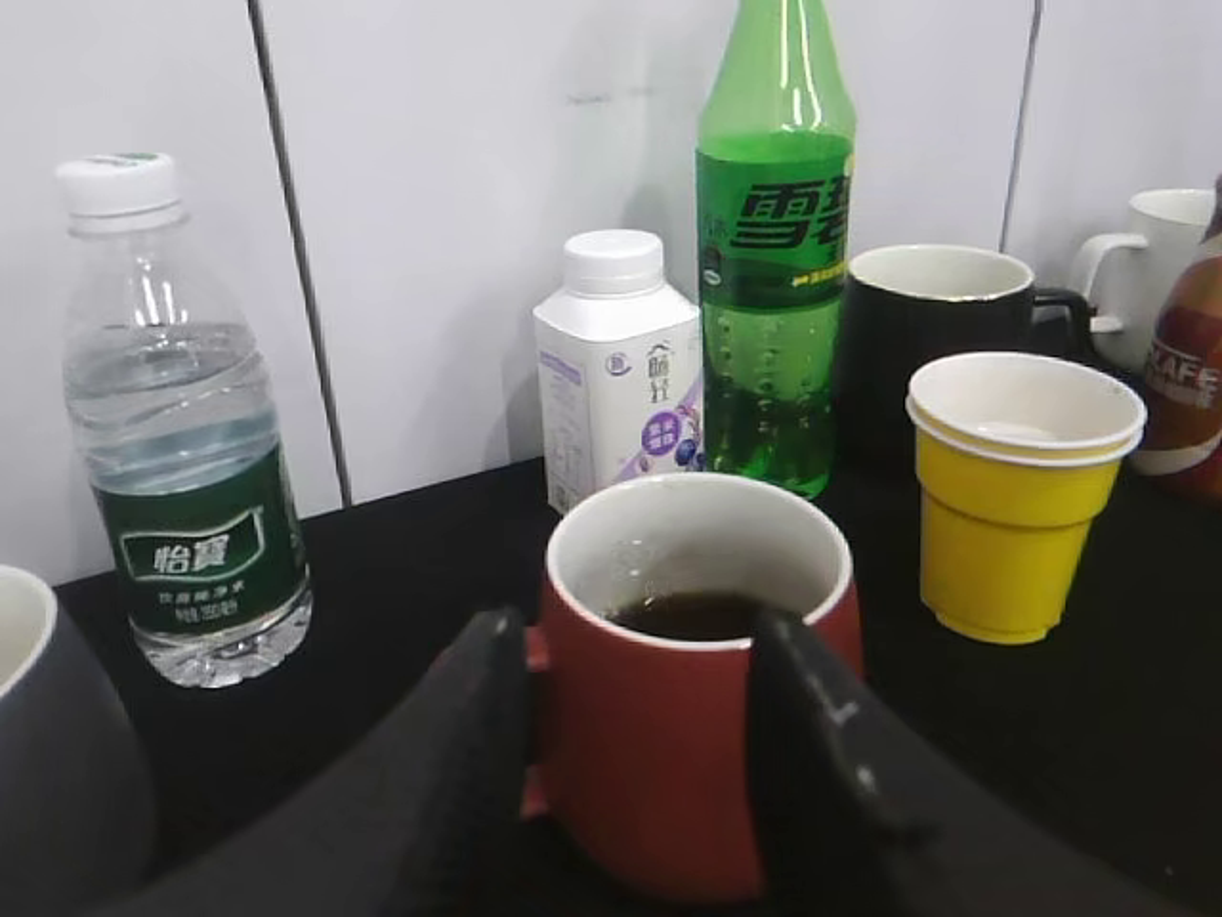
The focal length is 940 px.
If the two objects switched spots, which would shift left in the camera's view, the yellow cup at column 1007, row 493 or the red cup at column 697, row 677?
The yellow cup.
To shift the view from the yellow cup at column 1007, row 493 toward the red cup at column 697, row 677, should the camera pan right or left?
Left.
